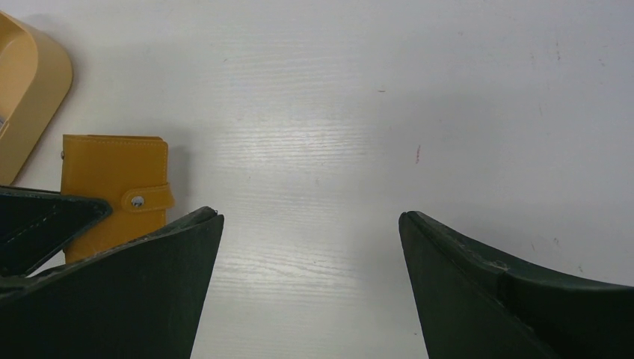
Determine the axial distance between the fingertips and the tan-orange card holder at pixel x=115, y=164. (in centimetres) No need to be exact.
9 centimetres
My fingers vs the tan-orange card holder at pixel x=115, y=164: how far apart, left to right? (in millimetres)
161 millimetres left
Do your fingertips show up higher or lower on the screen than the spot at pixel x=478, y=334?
higher
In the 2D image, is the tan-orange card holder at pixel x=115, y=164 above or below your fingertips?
above
